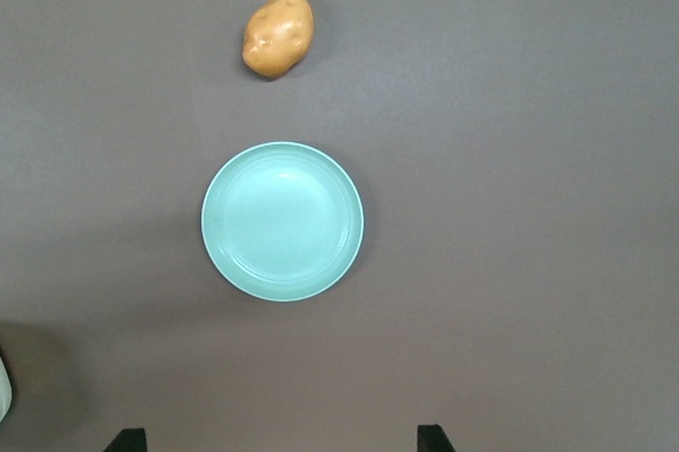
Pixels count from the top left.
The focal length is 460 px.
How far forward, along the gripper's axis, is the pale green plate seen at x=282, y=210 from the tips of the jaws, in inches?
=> 16.7 inches.
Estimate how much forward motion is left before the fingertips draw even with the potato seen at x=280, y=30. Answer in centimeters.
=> 36.0 centimeters.
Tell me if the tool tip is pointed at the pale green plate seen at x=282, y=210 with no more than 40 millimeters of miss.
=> No.
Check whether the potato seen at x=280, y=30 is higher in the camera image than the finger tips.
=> Yes.
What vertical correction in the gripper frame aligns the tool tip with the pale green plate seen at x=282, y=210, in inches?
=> 2.7 inches up.
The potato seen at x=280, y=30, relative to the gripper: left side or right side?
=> Left.
